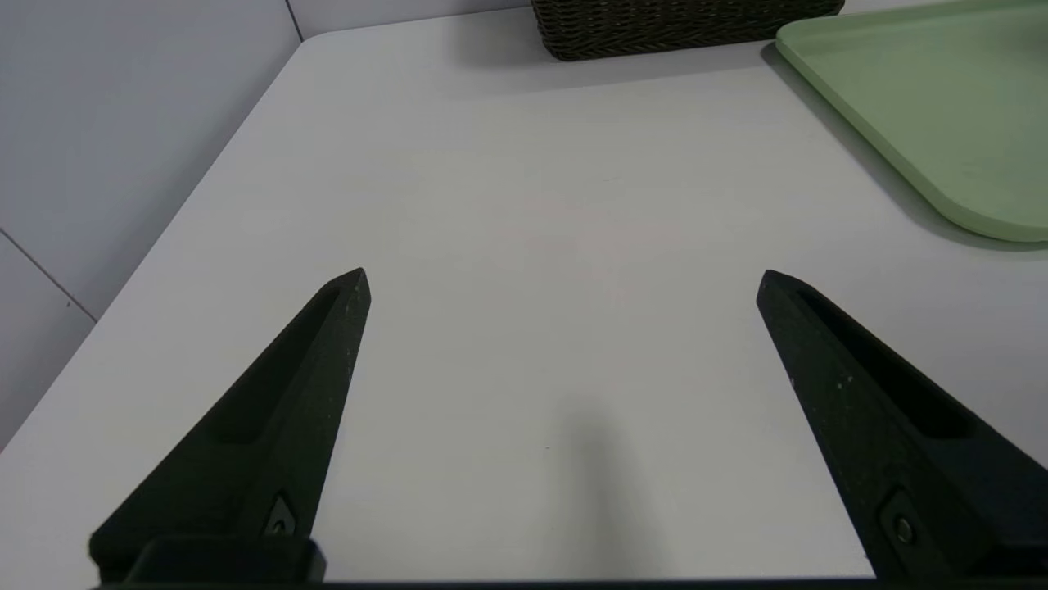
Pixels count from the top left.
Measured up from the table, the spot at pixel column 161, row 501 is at 11.8 cm.
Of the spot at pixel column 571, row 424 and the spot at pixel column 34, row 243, the spot at pixel column 571, row 424 is lower.
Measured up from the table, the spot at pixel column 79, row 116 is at 6.8 cm.
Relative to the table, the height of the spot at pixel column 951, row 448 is 10.4 cm.
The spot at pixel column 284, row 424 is 11.3 cm above the table.
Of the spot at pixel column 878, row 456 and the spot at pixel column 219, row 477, the spot at pixel column 878, row 456 is lower.
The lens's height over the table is 17.5 cm.
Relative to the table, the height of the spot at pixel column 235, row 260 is 0.0 cm.
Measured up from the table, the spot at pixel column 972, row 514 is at 10.6 cm.
